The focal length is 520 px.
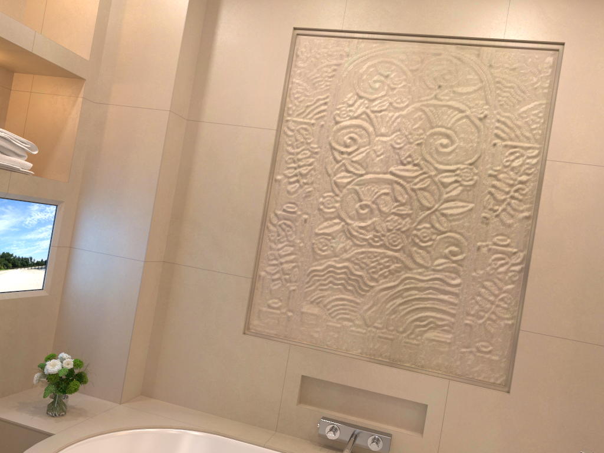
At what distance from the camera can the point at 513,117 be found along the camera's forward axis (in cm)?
201

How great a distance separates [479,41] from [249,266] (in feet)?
4.24

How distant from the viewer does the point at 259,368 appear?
218cm

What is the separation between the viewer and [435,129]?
208cm

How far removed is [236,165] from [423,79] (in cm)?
85

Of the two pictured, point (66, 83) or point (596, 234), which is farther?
point (66, 83)

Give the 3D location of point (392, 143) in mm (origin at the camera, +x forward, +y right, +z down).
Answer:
(2122, 367, -336)

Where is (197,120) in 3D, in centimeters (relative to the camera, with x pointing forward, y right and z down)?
(232, -46, -47)

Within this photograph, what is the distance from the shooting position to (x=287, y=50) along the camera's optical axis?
2233mm

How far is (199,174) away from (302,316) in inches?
30.1

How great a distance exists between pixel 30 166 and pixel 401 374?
1.65 meters

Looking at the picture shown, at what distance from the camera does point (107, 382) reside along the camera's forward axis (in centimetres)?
219

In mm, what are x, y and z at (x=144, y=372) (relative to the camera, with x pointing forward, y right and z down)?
(2317, -696, 647)

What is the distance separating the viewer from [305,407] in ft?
7.00

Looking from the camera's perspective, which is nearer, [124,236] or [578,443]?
[578,443]

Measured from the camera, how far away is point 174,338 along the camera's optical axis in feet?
7.51

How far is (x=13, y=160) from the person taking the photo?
193 cm

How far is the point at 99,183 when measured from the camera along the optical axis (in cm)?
226

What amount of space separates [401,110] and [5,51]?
5.06ft

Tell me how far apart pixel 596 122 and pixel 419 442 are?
136 cm

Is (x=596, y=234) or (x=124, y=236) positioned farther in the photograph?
(x=124, y=236)
